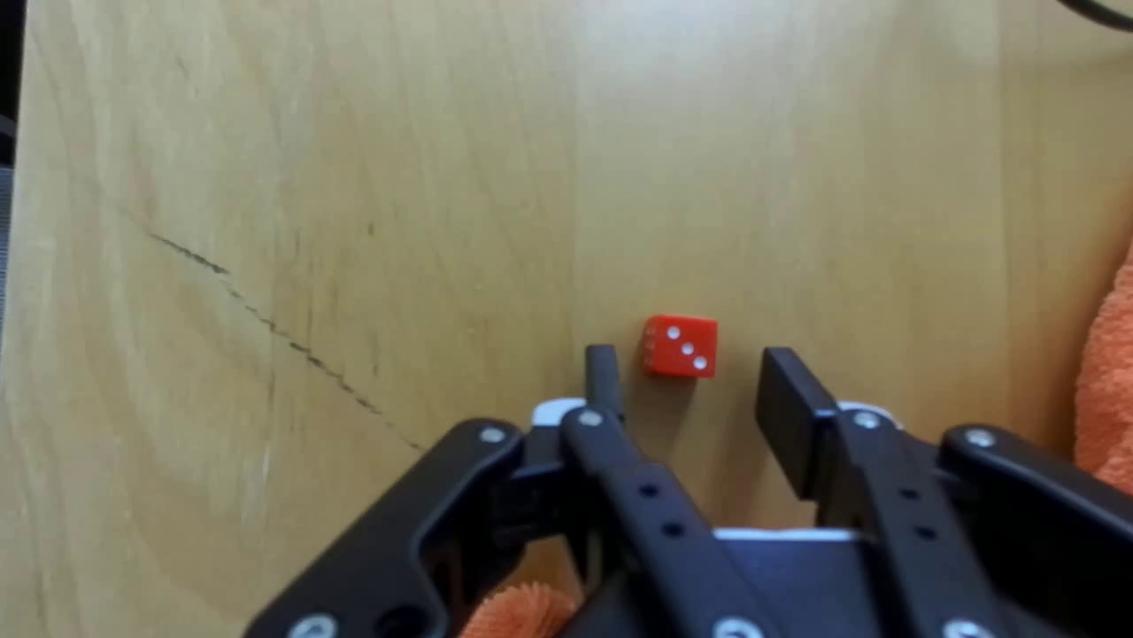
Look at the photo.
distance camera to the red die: 16 cm
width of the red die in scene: 2 cm
